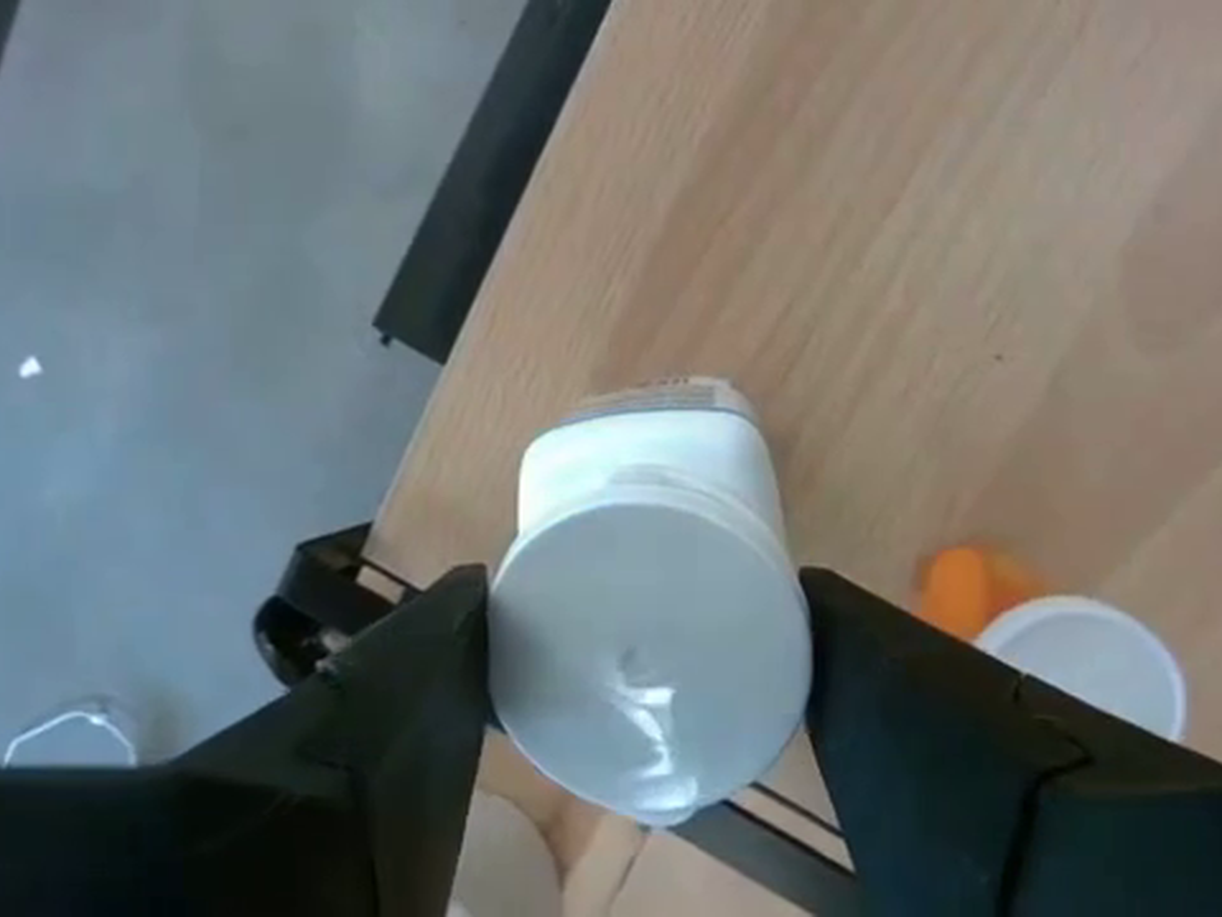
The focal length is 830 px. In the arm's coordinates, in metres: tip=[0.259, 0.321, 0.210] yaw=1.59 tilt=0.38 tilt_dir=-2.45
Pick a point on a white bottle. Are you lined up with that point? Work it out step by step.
White bottle: pixel (650, 625)
Spot straight below the gripper: (657, 609)
Error right in the image: about 0.002 m
Error up in the image: about 0.002 m
Image right, in the arm's axes = (cos(yaw), sin(yaw)) = (cos(1.59), sin(1.59)) = (-0.019, 1.000)
Image up, in the arm's axes = (-sin(yaw), cos(yaw)) = (-1.000, -0.019)
Move = error right * image right + error up * image up = 0.002 * (-0.019, 1.000) + 0.002 * (-1.000, -0.019) = (-0.002, 0.002) m
Target = tip + move = (0.259, 0.321) + (-0.002, 0.002) = (0.257, 0.323) m
Distance to move = sqrt((-0.002)^2 + 0.002^2) = 0.003 m
Lined up (within 0.02 m)? 0.003 < 0.02, so yes
